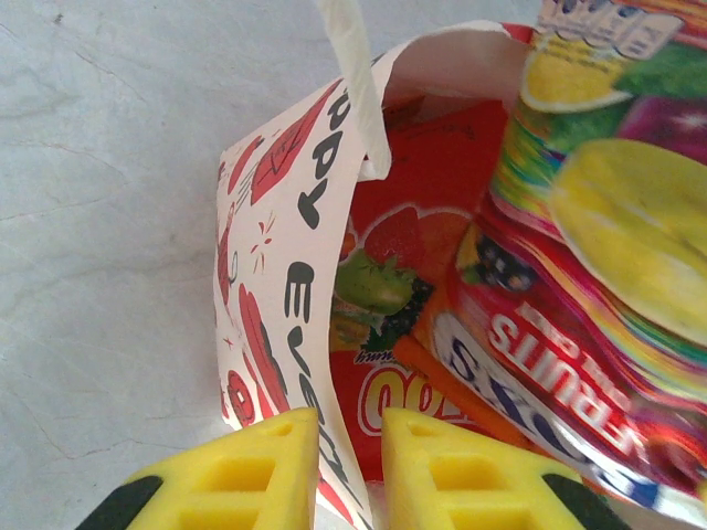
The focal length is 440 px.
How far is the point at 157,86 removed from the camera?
308 millimetres

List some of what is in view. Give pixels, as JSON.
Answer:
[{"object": "red strawberry-print pouch", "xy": [414, 247]}]

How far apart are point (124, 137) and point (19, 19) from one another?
88 millimetres

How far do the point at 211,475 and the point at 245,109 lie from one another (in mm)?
319

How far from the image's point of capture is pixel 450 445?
0.072 m

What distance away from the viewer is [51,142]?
0.911 feet

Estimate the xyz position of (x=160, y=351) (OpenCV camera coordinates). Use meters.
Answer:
(-0.133, 0.061, 0.308)

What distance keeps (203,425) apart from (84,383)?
8.7 cm

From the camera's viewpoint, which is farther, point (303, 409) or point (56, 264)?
point (56, 264)

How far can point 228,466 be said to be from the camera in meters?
0.070

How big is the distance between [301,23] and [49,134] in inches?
8.36

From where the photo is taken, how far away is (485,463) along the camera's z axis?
6.9 cm

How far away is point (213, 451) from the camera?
0.070 metres

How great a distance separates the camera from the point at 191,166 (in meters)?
0.319

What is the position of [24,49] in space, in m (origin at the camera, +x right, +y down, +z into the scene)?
(-0.204, -0.137, 0.271)

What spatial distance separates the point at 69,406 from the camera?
0.281m
